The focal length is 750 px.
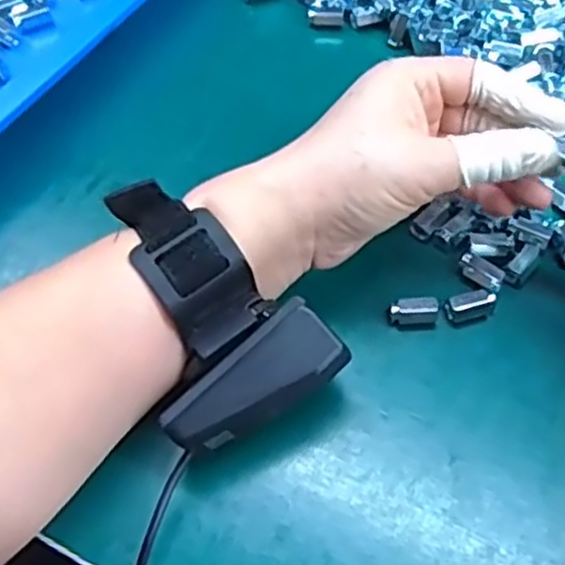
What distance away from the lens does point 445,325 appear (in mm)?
337

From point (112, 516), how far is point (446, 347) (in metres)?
0.151

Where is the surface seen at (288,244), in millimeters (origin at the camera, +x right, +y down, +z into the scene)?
(3, -15, 298)

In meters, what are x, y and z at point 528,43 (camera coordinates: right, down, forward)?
(0.132, -0.127, 0.382)

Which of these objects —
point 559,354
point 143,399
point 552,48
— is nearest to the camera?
point 143,399

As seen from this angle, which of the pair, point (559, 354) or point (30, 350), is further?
point (559, 354)

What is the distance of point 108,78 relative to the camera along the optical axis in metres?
0.432

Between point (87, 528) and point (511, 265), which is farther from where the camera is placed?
point (511, 265)

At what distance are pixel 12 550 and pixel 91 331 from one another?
0.279 feet

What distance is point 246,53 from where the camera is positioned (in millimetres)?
441

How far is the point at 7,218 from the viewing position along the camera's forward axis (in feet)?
1.270

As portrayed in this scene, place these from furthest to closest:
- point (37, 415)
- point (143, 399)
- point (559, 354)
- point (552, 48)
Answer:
point (552, 48) > point (559, 354) > point (143, 399) > point (37, 415)

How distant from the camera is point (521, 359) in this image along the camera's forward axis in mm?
330

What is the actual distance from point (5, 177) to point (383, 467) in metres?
0.238

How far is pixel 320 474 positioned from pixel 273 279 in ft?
0.262

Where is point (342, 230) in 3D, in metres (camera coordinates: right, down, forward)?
(0.024, -0.021, 0.298)

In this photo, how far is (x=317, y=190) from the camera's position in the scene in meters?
0.292

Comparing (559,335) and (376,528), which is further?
(559,335)

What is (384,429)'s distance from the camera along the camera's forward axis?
1.037ft

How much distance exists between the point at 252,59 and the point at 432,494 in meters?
0.265

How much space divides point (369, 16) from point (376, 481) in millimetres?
269

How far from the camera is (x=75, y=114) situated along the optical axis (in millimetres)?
413

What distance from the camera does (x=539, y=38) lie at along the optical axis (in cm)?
38.1
